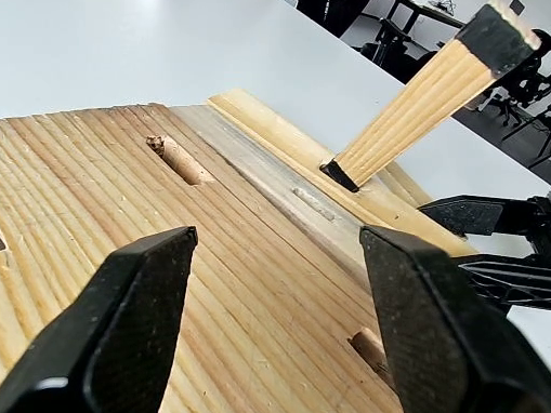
* **distance camera to the spot at (169,330):** 3.0 inches
* **camera range to the spot at (502,282):** 7.3 inches
* **the spot at (83,170) range from camera:** 5.7 inches
* **measured depth of the spot at (83,102):** 9.4 inches
* **distance from camera to the spot at (260,311):** 5.0 inches
* **the spot at (219,358) to the spot at (169,330) straight line:** 1.6 inches
* **estimated depth of the spot at (219,358):** 4.3 inches
* **the spot at (330,359) camera distance:** 4.9 inches
